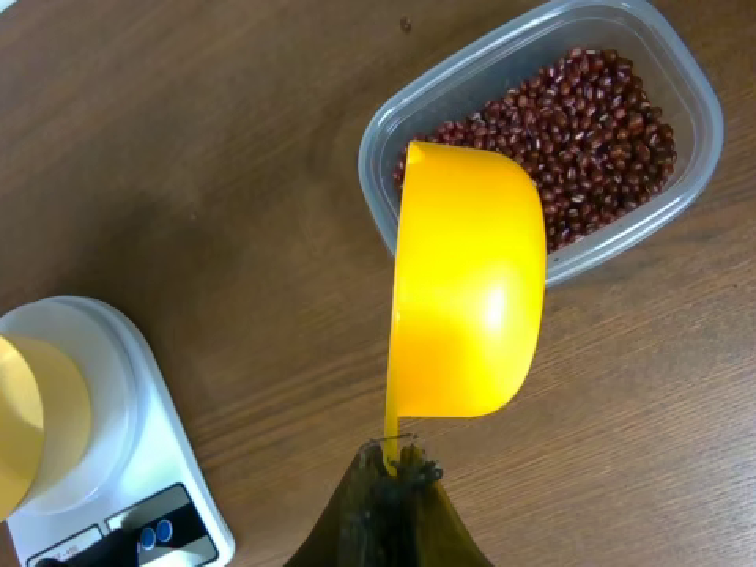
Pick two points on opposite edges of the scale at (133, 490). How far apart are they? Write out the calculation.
Real span ≈ 15.5 cm
Edges: (101, 302), (120, 529)
Span in pixels = √((120 − 101)² + (529 − 302)²) = 228 px
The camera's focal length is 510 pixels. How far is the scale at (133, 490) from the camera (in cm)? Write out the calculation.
Depth = focal length × real span ÷ span in pixels = 510 × 15.5 ÷ 228 = 34.7 cm
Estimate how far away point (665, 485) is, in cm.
28.2
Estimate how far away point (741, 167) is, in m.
0.28
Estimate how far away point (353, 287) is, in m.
0.34
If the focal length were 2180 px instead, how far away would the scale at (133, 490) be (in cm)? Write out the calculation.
Depth = focal length × real span ÷ span in pixels = 2180 × 15.5 ÷ 228 = 148.2 cm
